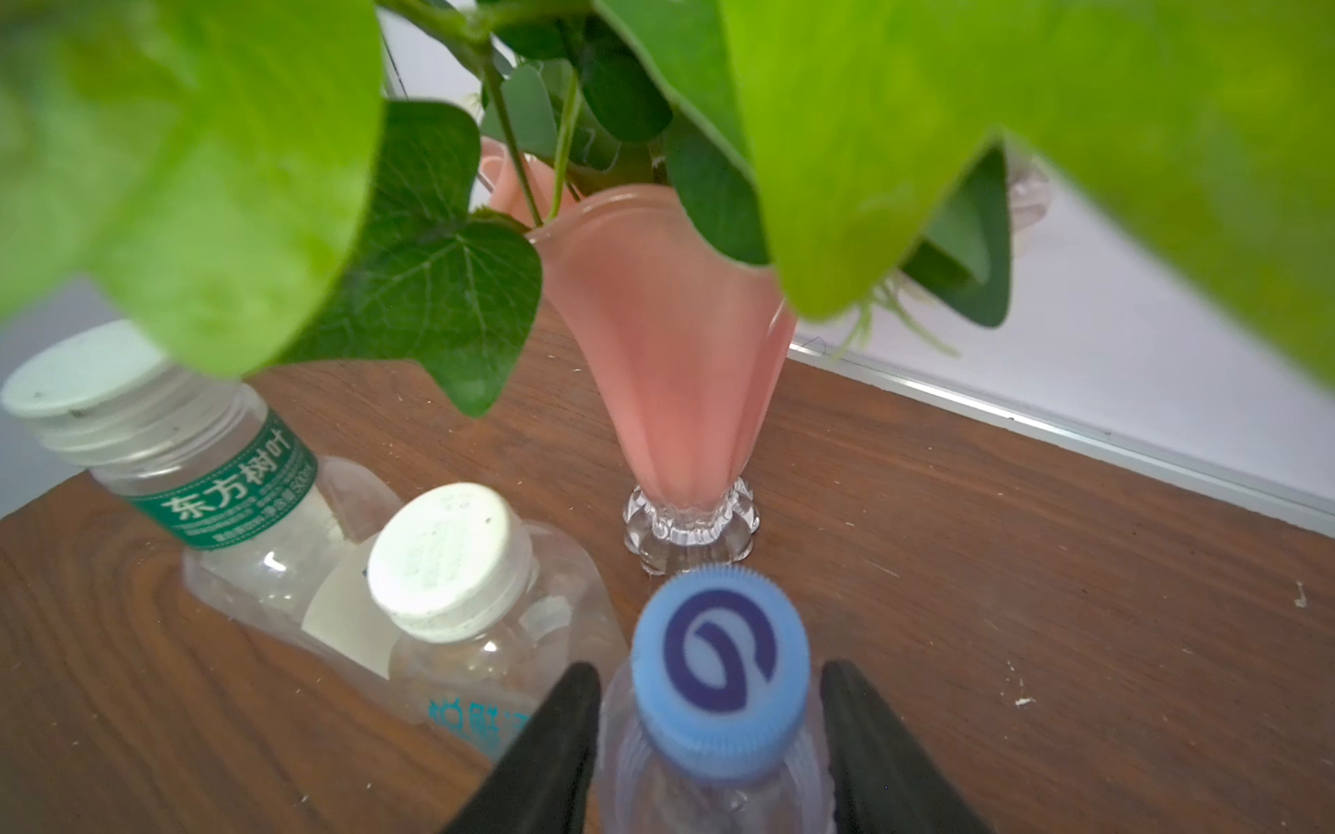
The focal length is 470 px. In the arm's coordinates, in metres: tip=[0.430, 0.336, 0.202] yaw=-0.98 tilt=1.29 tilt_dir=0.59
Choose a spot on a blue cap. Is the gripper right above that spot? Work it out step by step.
Blue cap: at (719, 648)
Where the gripper would land: (693, 686)
Error right in the image ~ 0.005 m
Error up in the image ~ 0.002 m
Image right, in the arm's axes = (cos(yaw), sin(yaw)) = (cos(-0.98), sin(-0.98)) = (0.557, -0.830)
Image up, in the arm's axes = (-sin(yaw), cos(yaw)) = (0.830, 0.557)
Move = error right * image right + error up * image up = 0.005 * (0.557, -0.830) + 0.002 * (0.830, 0.557) = (0.004, -0.003) m
New position = tip + move = (0.430, 0.336) + (0.004, -0.003) = (0.434, 0.333) m
Length of the move = sqrt(0.004**2 + (-0.003)**2) = 0.005 m
Lined up (within 0.02 m)? 0.005 < 0.02, so yes
